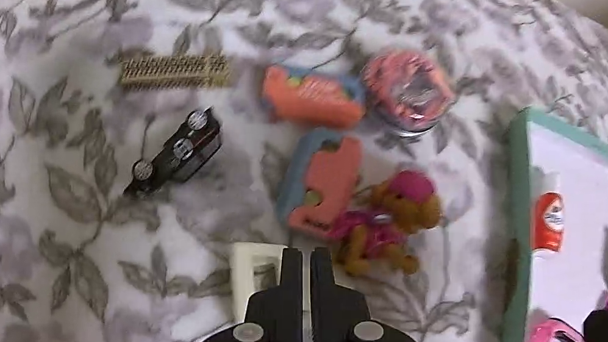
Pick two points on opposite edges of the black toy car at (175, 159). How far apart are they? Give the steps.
Actual span ≈ 2.4 cm
Endpoints: (163, 146), (191, 176)
Span in the image = √((191 − 163)² + (176 − 146)²) = 41 px
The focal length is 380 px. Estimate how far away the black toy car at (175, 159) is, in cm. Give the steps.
Distance from the camera = focal length × actual span ÷ span in the image = 380 × 2.4 ÷ 41 = 22.2 cm
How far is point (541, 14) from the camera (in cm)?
39.4
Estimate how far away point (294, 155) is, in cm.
24.1
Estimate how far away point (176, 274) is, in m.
0.21
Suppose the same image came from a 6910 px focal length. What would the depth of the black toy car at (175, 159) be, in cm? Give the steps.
Distance from the camera = focal length × actual span ÷ span in the image = 6910 × 2.4 ÷ 41 = 404.5 cm
